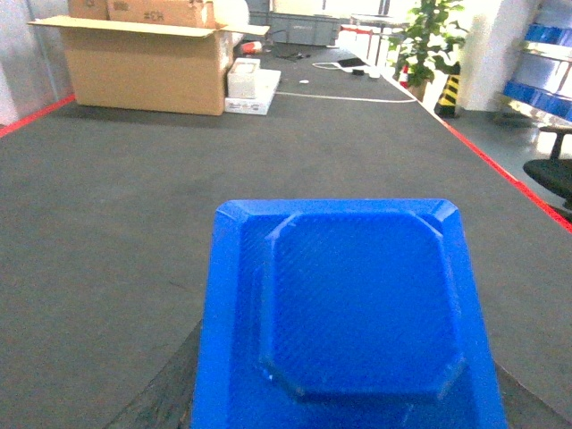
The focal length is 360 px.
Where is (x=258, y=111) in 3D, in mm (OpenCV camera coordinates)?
(-121, -375, 1201)

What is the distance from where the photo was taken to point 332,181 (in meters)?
0.833

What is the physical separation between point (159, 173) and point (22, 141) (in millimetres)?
398

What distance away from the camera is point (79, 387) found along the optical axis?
370 mm

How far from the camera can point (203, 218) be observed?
0.655 metres

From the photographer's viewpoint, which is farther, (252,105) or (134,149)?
(252,105)

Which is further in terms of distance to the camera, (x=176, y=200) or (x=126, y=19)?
(x=126, y=19)

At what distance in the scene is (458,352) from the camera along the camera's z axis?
61 mm

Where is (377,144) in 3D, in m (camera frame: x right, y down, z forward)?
(0.241, -0.233, 1.058)

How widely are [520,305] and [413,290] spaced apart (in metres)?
0.560

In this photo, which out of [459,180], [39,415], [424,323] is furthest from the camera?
[459,180]

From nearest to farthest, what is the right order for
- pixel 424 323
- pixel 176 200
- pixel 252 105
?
pixel 424 323
pixel 176 200
pixel 252 105

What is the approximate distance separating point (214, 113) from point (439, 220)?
1.176 meters

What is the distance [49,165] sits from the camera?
79.5cm

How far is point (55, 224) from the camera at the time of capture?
60.7cm

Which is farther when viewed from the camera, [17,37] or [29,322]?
[17,37]

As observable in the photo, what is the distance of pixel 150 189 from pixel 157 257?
0.778 ft

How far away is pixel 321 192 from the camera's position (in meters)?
0.784

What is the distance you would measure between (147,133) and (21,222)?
455 mm

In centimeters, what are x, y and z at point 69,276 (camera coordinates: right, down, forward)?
(-31.7, 7.4, 50.3)

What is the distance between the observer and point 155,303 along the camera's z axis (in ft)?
1.542

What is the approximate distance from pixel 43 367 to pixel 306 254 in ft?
1.463

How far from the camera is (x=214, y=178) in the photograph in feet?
2.629
